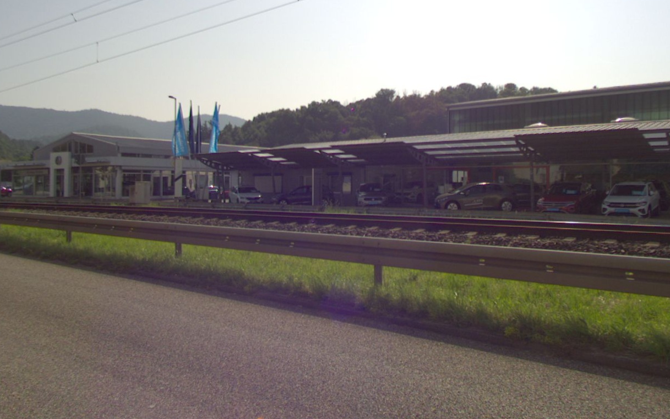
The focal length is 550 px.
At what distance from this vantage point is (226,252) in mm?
9306

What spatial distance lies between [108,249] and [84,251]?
50 centimetres

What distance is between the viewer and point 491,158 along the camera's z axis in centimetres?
3054

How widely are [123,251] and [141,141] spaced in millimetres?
57493

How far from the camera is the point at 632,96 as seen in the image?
1496 inches

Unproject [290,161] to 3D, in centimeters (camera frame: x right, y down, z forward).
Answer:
(-305, -328, 3761)

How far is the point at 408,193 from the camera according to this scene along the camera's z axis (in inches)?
1418

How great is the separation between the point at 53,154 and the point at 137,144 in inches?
363

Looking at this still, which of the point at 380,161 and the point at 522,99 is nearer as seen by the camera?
the point at 380,161

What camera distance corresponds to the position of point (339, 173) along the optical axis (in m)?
37.9

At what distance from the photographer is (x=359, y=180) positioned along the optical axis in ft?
121

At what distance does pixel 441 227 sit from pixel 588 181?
44.6 m

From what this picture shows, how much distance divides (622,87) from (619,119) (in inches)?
83.4

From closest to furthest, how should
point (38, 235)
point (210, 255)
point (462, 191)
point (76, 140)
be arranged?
point (210, 255)
point (38, 235)
point (462, 191)
point (76, 140)

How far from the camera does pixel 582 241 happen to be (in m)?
9.17

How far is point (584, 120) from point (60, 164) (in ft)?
160

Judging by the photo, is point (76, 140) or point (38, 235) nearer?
point (38, 235)

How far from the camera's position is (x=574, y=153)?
2721 centimetres

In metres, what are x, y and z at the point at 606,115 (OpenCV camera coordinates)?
(19.26, -6.48, 39.12)

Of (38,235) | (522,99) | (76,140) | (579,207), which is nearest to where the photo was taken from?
(38,235)

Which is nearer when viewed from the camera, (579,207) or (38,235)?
(38,235)

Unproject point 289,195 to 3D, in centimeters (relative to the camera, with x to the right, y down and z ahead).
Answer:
(-296, -91, 3555)

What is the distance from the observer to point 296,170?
1587 inches
